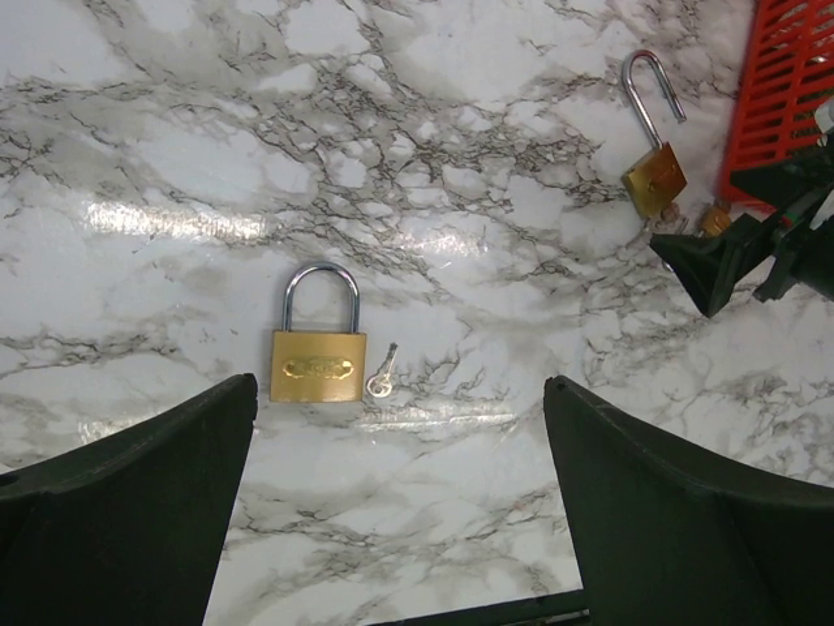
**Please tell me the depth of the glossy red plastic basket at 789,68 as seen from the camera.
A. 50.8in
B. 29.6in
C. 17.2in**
C

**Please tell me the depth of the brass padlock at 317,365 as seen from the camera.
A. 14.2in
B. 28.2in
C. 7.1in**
A

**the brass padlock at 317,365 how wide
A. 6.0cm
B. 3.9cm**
A

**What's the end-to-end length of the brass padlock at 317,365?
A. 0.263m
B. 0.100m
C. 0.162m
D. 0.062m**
B

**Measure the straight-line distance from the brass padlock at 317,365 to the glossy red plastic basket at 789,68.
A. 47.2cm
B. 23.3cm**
A

